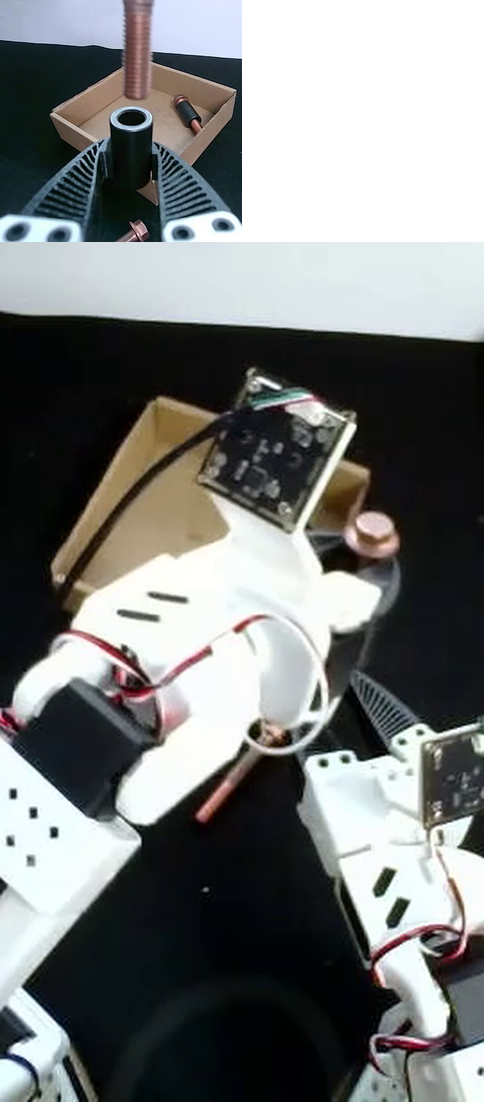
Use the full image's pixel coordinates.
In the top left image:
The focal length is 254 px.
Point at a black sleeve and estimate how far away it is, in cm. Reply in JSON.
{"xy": [129, 141], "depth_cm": 10.9}
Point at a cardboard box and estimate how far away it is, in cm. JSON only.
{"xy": [210, 98], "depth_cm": 36.7}
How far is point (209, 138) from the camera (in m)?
0.32
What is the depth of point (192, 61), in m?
0.51
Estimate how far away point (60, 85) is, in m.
0.43
